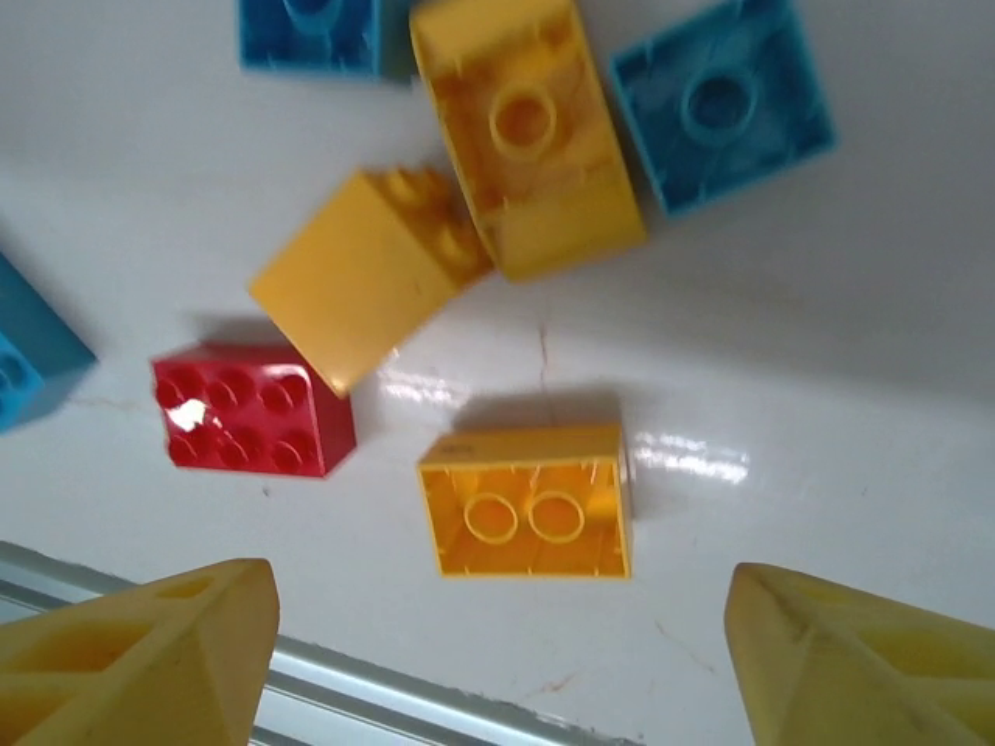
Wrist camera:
From the fingertips, the distance to the hollow yellow brick @ (520, 501) comes to 57 mm.
